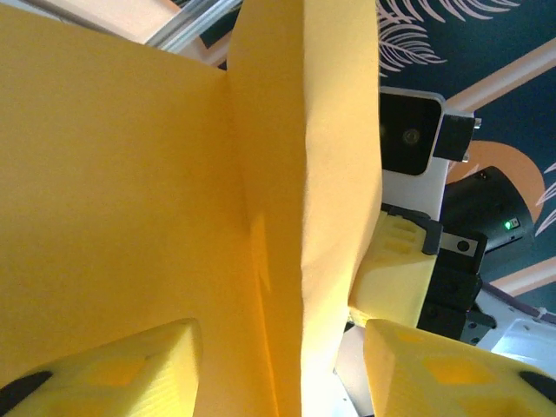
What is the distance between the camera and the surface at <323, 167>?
9.3 cm
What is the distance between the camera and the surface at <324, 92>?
8.5 cm
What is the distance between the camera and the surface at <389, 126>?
18.4 cm
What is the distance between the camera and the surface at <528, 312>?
31.3 cm
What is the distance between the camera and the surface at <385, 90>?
18.2 cm
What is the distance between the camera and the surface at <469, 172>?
64.6 cm
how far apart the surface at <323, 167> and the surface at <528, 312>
32.9 cm
